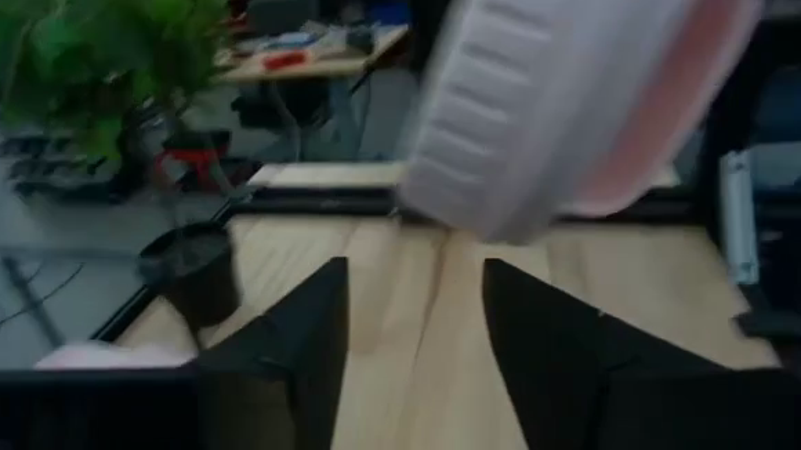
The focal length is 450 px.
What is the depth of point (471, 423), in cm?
41.5
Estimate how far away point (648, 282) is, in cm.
53.6
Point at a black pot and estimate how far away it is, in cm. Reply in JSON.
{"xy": [198, 286], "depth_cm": 52.0}
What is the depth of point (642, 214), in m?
0.628
